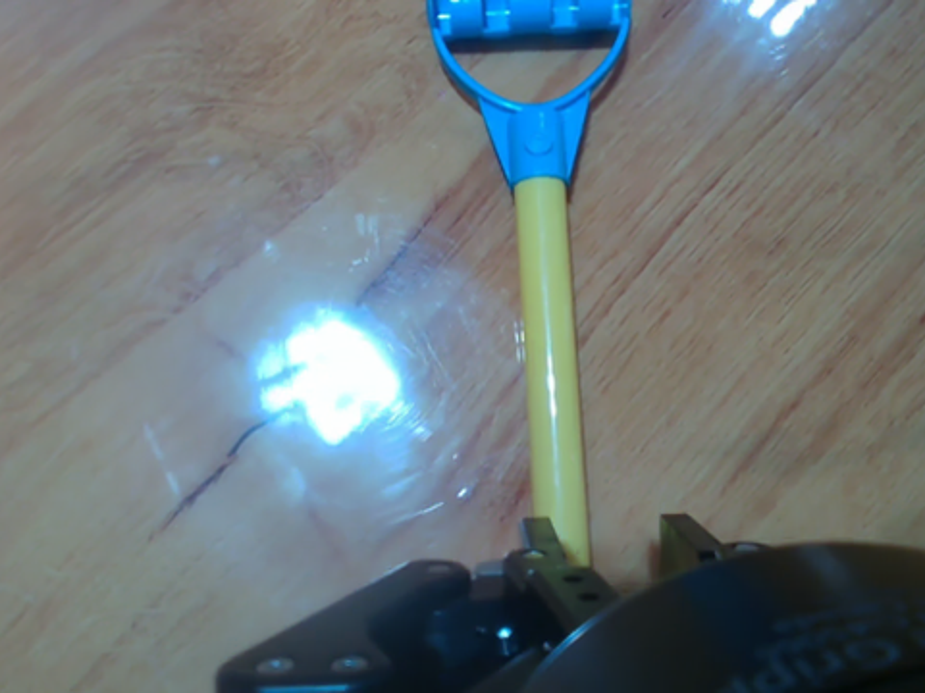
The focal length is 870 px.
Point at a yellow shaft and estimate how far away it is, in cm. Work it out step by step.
Pixel: (554, 393)
Edges: (526, 373), (576, 370)
Size in pixels = √((576 − 526)² + (373 − 370)²) = 50 px
True size ≈ 1.8 cm
Depth = focal length × true size ÷ size in pixels = 870 × 1.8 ÷ 50 = 31.3 cm
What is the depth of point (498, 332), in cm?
33.3
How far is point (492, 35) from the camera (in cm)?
34.0
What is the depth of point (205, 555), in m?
0.32
